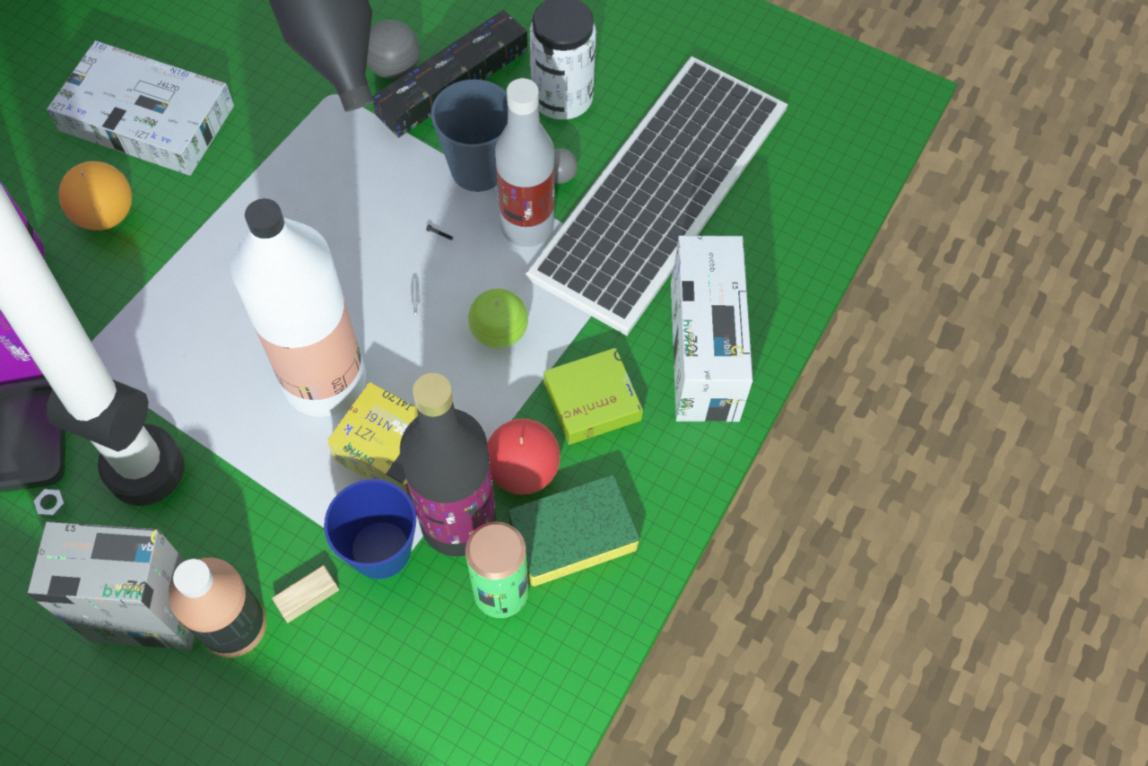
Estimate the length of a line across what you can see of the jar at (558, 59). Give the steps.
Real span ≈ 6.9 cm
Edge pixels: (531, 59), (594, 59)
Span in the image = 594 − 531 = 63 px
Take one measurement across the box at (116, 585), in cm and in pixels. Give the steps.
Real span ≈ 11.1 cm
Edge pixels: (31, 579), (168, 589)
Span in the image = √((168 − 31)² + (589 − 579)²) = 137 px
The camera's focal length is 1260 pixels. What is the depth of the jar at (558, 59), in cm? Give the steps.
Distance = focal length × real span ÷ span in the image = 1260 × 6.9 ÷ 63 = 138.0 cm
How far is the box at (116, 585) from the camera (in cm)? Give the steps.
Distance = focal length × real span ÷ span in the image = 1260 × 11.1 ÷ 137 = 102.1 cm
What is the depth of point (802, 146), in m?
1.466
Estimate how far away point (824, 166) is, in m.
1.454
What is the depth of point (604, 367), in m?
1.306
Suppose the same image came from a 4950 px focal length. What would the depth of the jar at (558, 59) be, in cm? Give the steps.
Distance = focal length × real span ÷ span in the image = 4950 × 6.9 ÷ 63 = 542.1 cm
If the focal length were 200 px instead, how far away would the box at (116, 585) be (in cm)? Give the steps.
Distance = focal length × real span ÷ span in the image = 200 × 11.1 ÷ 137 = 16.2 cm
